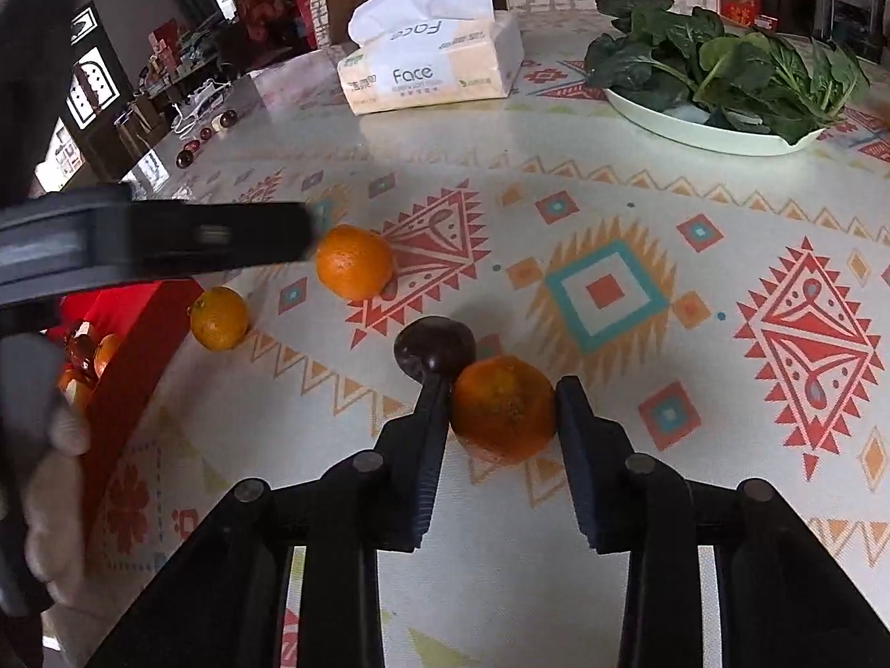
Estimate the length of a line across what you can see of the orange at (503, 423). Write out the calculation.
Actual span ≈ 3.1 cm
Endpoints: (503, 355), (503, 460)
Span in the image = 460 - 355 = 105 px
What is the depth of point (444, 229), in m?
0.20
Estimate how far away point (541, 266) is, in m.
0.17
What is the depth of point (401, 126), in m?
0.29
